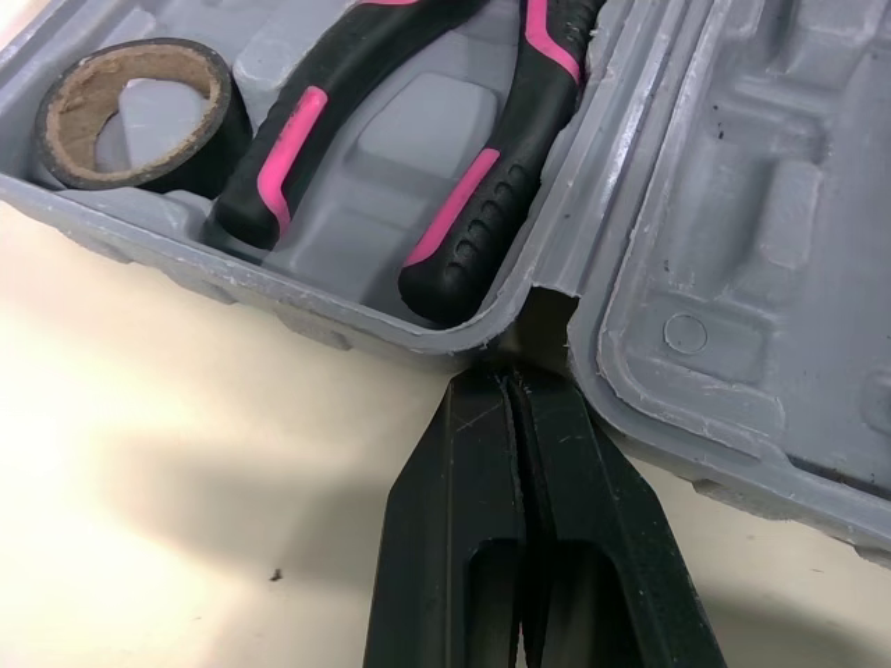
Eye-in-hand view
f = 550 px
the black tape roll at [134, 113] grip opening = 0.04 meters
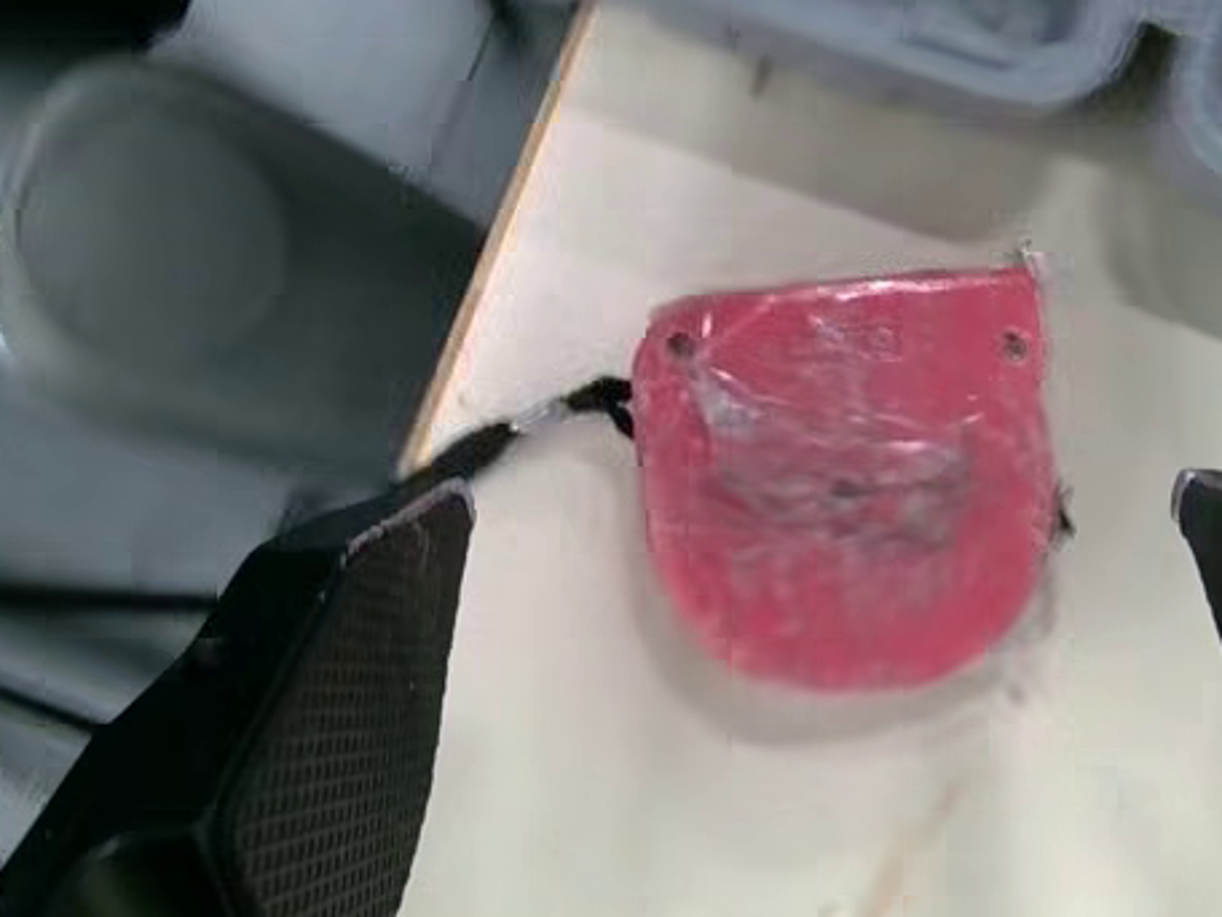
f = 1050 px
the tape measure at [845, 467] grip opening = 0.06 meters
